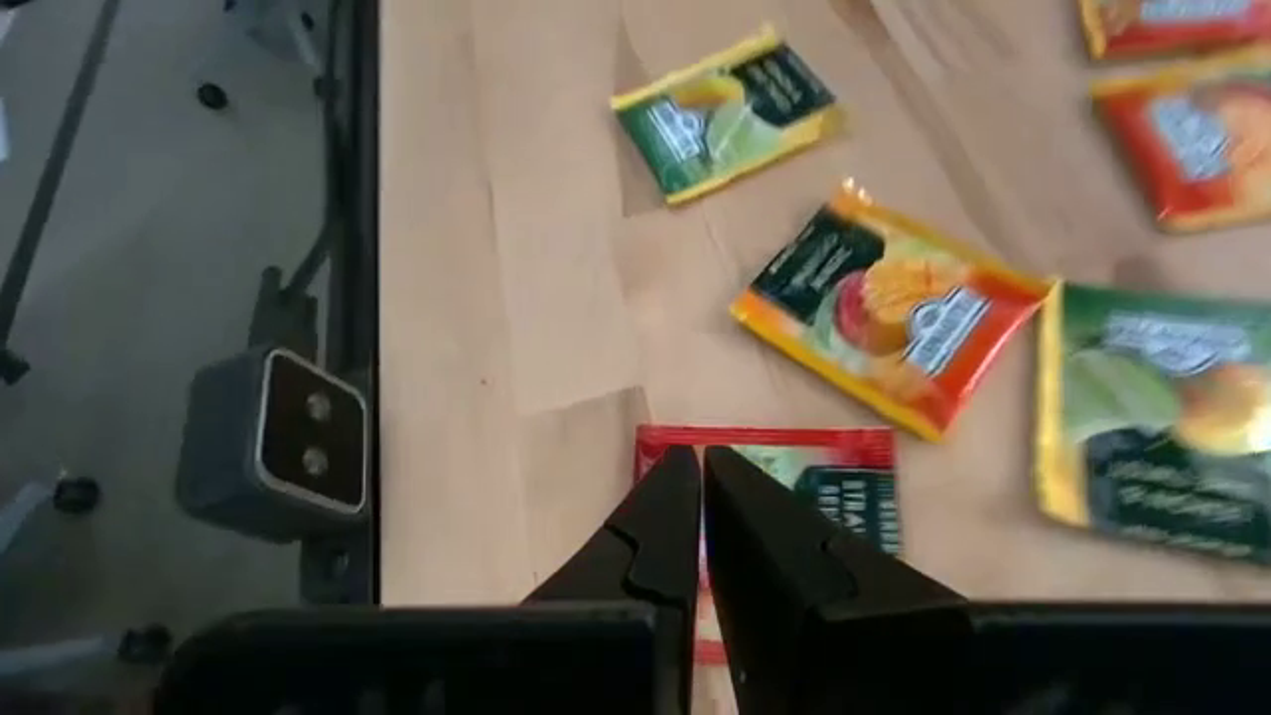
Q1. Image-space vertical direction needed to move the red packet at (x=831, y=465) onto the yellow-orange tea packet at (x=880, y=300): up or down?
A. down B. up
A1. B.

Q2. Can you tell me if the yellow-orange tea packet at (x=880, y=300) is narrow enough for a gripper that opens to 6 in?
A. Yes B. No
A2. A.

